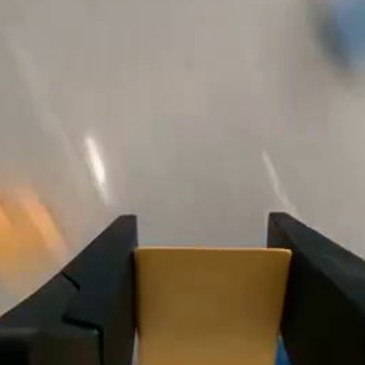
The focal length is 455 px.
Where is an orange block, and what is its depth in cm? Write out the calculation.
Pixel: (212, 312)
Edge pixels: (138, 331), (279, 331)
Apparent size = 279 - 138 = 141 px
Real size ≈ 2.8 cm
Distance = focal length · real size / apparent size = 455 · 2.8 / 141 = 9.0 cm
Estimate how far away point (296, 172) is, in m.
0.245
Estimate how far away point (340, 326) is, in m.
0.071
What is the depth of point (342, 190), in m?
0.243
